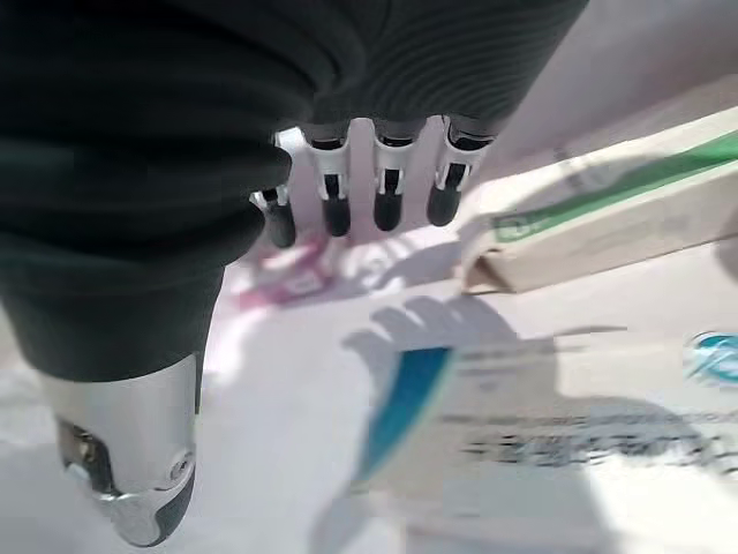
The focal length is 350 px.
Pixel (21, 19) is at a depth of 0.035 meters.
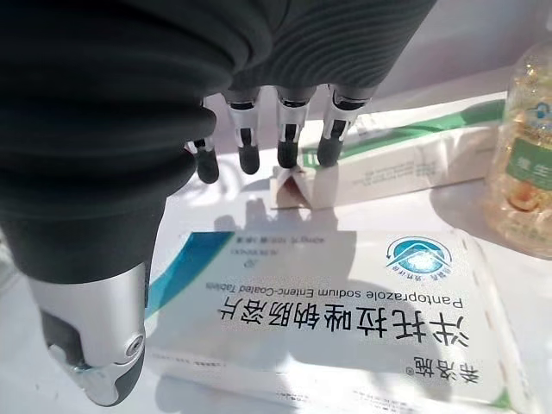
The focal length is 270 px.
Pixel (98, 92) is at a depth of 0.043 meters.
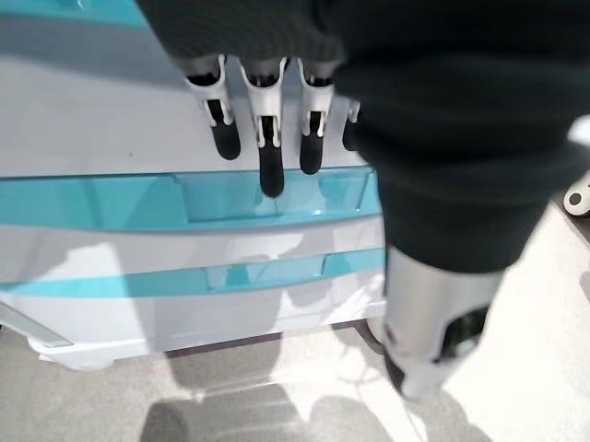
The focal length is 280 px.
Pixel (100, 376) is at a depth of 0.482 meters.
